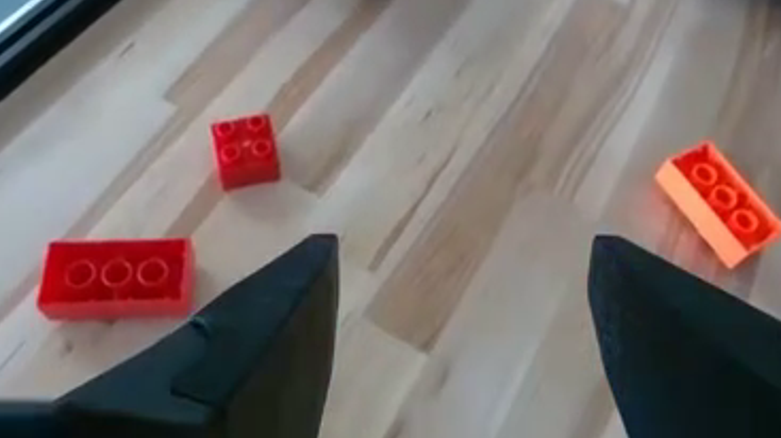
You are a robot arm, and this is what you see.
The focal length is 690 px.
In this picture, how far from the camera is the orange block at (x=699, y=179)?
(1) 0.374 m
(2) 0.596 m
(1) 0.374 m
Guess how far the red block at (x=113, y=279) is from the lens.
(1) 0.626 m
(2) 0.320 m
(2) 0.320 m
Identify whether the red block at (x=113, y=279) is left or right of the gripper in the image.
(1) right
(2) left
(2) left
In the wrist camera's image, what's the vertical gap between the red block at (x=113, y=279) and the gripper's pointing direction?
(1) 0.110 m up
(2) 0.110 m down
(2) 0.110 m down
Which way should I jog the tool to line it up with the orange block at (x=699, y=179), left or right?
(1) left
(2) right
(2) right
